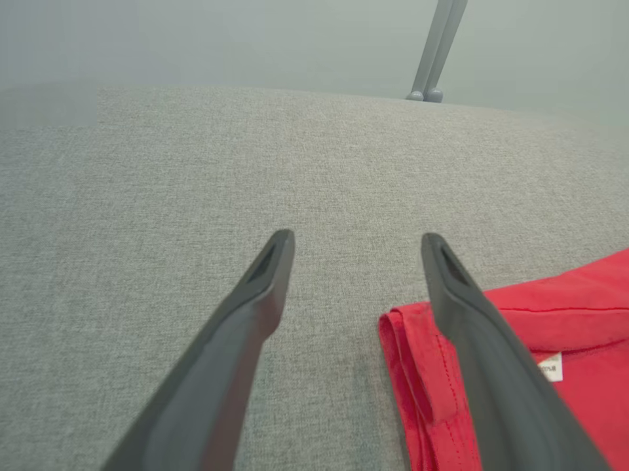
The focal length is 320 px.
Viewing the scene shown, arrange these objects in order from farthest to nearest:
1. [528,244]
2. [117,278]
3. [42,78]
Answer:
1. [42,78]
2. [528,244]
3. [117,278]

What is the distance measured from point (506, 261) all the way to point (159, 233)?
0.731 ft

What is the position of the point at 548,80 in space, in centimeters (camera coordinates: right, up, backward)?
(54.3, 36.2, -66.6)

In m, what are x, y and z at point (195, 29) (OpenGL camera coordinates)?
(-0.196, 0.342, -0.528)

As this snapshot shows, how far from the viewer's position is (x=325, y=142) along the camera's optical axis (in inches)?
10.71

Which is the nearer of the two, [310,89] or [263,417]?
[263,417]

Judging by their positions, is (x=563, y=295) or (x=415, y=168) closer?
(x=563, y=295)

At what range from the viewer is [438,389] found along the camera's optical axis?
13.4 cm

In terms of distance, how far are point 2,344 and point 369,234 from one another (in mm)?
196

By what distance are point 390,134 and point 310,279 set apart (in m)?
0.176

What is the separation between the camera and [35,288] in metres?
0.175

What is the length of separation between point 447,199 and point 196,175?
187mm

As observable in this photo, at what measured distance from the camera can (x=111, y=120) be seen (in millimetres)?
272

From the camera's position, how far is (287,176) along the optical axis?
0.785ft

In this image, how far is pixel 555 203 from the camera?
9.68 inches

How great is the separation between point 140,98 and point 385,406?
31.7 cm

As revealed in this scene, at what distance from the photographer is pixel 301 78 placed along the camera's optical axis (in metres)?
0.606

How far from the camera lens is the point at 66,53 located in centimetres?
53.4

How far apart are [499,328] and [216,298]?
0.144 m

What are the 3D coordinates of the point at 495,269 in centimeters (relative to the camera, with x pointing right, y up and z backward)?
(11.9, -2.3, -19.9)

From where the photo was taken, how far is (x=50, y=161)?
236mm

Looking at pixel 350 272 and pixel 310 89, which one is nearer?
pixel 350 272

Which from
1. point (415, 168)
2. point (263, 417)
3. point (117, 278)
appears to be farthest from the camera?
point (415, 168)
